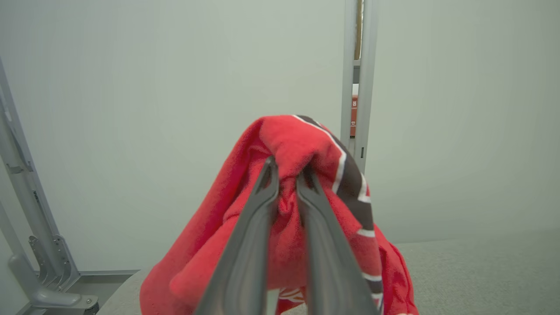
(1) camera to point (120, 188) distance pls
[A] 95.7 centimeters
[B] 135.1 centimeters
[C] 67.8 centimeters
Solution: C
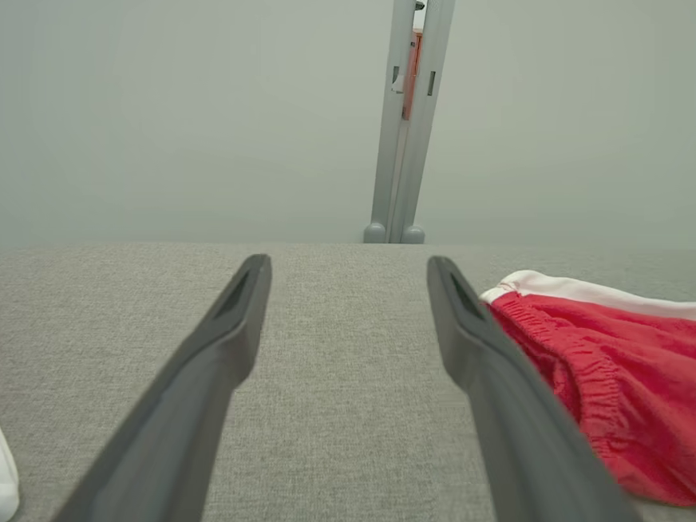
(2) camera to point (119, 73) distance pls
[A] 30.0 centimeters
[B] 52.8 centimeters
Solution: B
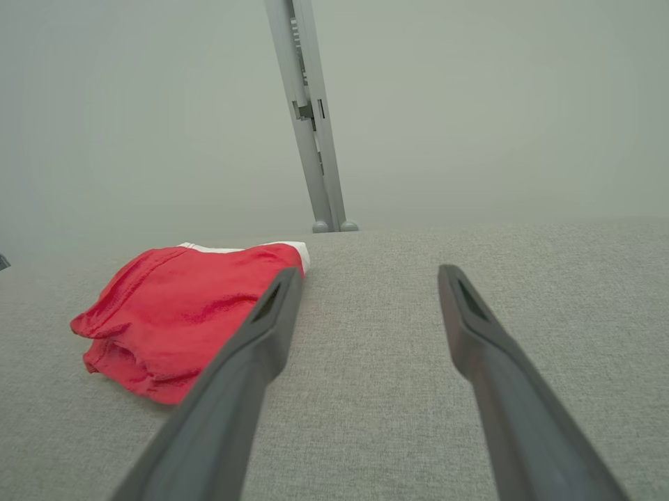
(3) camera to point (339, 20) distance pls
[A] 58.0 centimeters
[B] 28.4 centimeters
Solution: A
